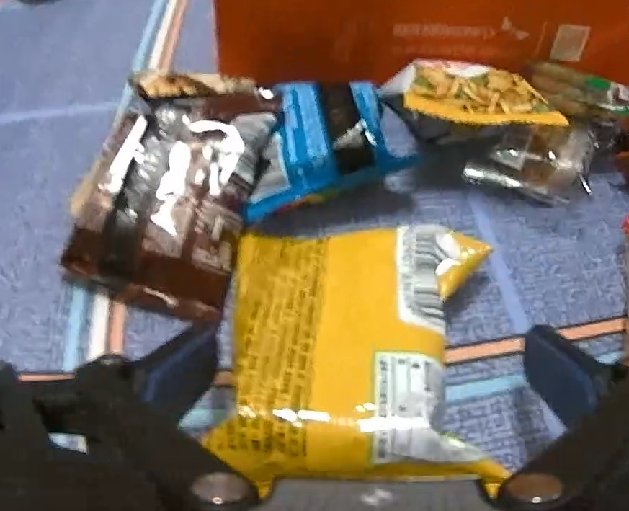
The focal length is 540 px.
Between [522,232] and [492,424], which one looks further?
[522,232]

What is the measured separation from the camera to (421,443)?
0.412 ft

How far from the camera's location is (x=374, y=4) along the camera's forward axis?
0.23 metres

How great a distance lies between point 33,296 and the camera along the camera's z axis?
0.641ft

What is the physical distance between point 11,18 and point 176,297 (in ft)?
1.01

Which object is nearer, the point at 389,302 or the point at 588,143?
the point at 389,302

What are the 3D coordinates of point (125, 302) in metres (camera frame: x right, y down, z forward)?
(-0.072, 0.019, 0.194)

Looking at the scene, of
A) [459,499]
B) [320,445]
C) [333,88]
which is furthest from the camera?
[333,88]

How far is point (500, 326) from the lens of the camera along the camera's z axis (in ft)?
0.62

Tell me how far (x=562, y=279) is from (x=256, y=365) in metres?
0.13

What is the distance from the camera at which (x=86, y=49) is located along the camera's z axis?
11.95 inches

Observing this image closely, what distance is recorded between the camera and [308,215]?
220mm

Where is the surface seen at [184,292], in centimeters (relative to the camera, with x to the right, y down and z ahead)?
(-4.6, 1.3, 18.7)

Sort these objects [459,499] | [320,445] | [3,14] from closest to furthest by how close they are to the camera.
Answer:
[459,499] < [320,445] < [3,14]

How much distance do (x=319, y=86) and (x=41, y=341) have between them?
16.0 centimetres

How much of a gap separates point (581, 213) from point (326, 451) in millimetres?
166

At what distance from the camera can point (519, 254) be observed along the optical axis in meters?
0.21

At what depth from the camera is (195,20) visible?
32.1 centimetres

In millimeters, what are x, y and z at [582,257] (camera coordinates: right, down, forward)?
(113, 3, 208)

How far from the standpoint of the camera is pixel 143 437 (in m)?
0.07

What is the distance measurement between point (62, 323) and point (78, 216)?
0.04 metres

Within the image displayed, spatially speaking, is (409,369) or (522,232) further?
(522,232)

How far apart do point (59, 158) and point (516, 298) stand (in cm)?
21.9
